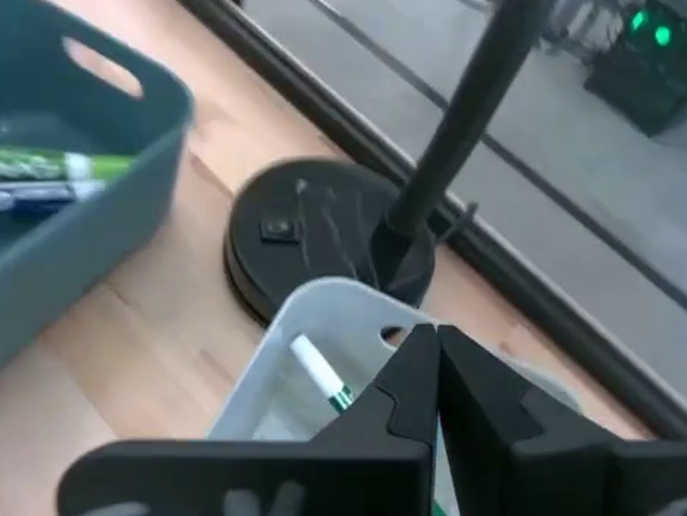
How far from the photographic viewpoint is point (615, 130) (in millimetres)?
2208

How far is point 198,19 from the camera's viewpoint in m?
0.417

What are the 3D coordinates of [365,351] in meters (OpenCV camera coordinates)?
(0.010, 0.041, 0.212)

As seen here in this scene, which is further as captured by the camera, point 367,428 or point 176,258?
point 176,258

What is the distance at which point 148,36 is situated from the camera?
1.273 feet

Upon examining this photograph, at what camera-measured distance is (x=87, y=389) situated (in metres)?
0.231

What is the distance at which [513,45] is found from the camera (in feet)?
0.602

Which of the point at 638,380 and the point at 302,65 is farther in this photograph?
the point at 302,65

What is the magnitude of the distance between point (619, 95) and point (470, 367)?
272.5 centimetres

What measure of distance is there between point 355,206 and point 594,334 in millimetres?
177

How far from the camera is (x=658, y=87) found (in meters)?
2.146

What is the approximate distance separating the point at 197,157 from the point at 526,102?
215.6 centimetres

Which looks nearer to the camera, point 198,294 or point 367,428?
point 367,428

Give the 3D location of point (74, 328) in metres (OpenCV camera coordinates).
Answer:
(-0.130, 0.035, 0.245)

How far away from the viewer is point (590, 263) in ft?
5.380

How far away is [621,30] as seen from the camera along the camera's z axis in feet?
7.003

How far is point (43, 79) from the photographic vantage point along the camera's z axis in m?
0.283

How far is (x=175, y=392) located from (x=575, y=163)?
2099 millimetres

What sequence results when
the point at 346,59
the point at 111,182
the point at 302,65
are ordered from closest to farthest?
the point at 111,182
the point at 302,65
the point at 346,59

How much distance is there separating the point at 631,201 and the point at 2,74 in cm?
214.6

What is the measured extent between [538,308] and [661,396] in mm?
94

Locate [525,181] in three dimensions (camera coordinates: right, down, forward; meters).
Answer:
(0.716, -0.303, 1.826)

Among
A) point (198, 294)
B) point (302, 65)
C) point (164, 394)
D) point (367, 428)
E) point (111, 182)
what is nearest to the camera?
point (367, 428)
